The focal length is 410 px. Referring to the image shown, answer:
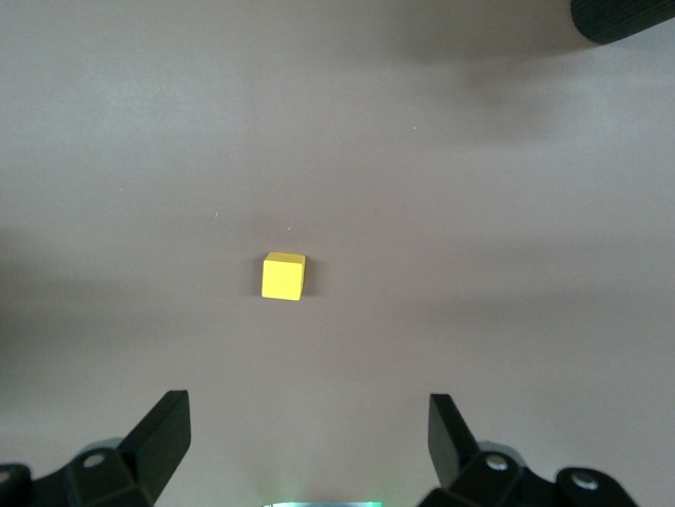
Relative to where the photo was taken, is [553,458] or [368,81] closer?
[368,81]

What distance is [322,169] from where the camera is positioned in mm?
538

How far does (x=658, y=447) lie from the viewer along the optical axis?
0.632 metres

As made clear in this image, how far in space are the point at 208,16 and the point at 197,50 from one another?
4.1 centimetres

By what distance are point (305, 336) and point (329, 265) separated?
112 mm

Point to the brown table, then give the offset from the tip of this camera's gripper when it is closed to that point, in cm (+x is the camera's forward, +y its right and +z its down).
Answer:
(506,211), offset (38.5, 23.5, -11.8)

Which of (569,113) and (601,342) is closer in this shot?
(569,113)

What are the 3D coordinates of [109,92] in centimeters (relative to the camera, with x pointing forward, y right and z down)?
(51.6, -29.5, -20.7)

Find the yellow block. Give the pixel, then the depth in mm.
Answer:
[283,275], 523 mm

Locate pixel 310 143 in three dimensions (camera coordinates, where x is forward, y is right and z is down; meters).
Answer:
(0.530, -0.038, -0.145)

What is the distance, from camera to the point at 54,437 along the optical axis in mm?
634

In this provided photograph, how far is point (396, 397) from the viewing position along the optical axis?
61.4 cm

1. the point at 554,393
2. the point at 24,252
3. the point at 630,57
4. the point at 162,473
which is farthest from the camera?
the point at 554,393

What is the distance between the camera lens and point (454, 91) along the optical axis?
0.514 metres

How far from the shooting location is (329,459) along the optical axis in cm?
64.1

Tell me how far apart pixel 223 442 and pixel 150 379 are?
0.149 meters

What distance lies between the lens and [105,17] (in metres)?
0.496

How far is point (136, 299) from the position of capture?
0.580 metres

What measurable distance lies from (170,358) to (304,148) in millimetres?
363
